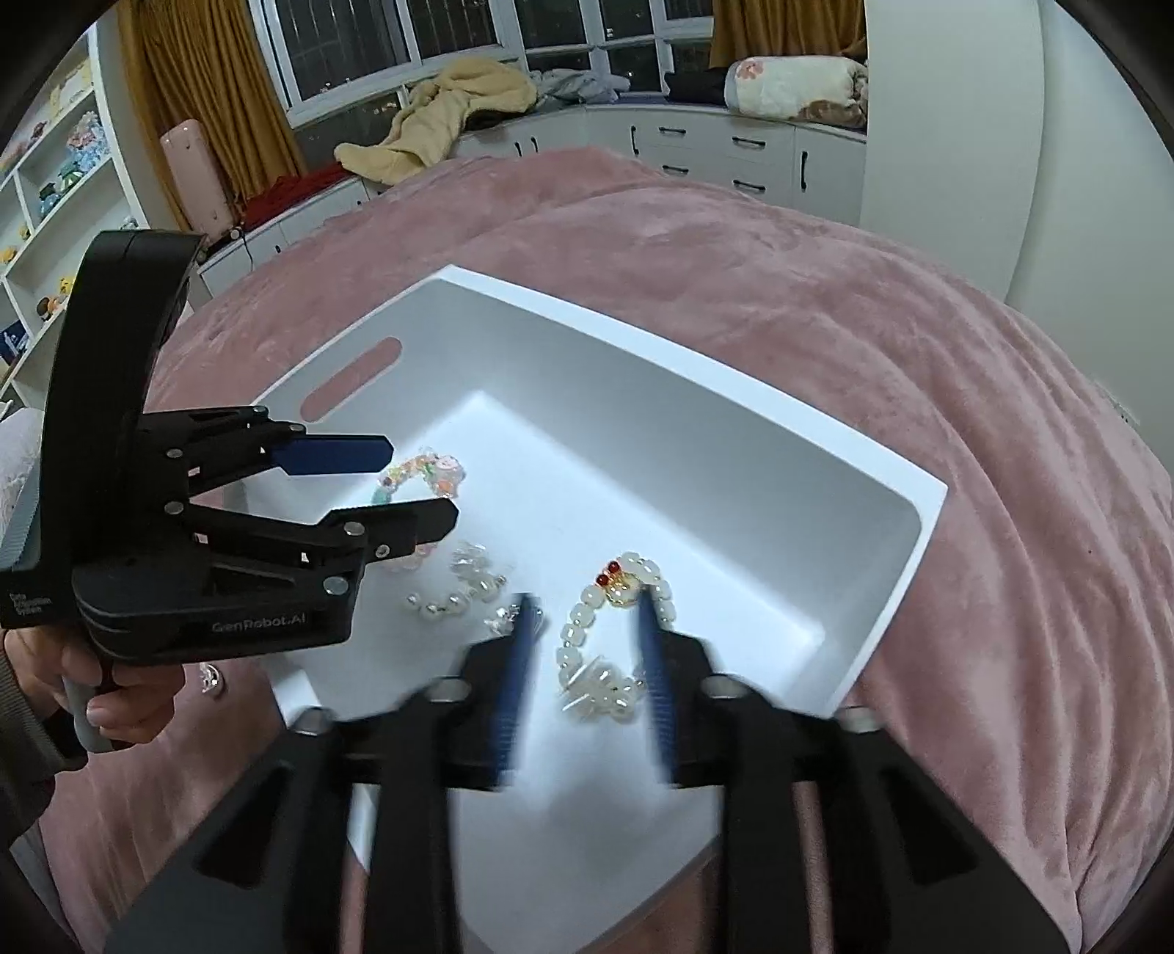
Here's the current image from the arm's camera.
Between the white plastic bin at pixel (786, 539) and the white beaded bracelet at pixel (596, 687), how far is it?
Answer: Somewhere around 10.2 centimetres.
